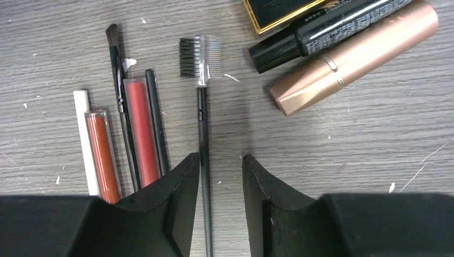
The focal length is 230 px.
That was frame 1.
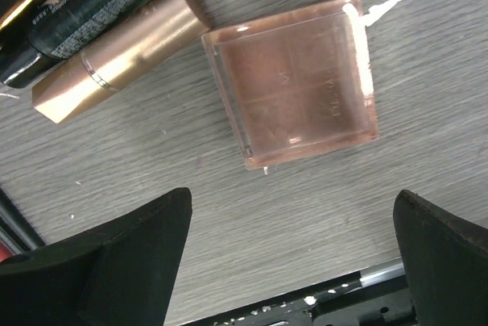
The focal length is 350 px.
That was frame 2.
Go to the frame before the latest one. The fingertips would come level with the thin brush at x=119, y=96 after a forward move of 2.7 centimeters.
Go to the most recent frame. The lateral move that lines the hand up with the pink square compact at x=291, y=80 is 0.1 centimeters to the right.
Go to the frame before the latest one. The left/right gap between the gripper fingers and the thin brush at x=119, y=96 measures 6.2 centimeters to the left.
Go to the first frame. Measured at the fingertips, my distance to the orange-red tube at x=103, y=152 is 7.8 centimeters.
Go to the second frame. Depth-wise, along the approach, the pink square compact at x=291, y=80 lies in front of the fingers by 4.2 centimeters.
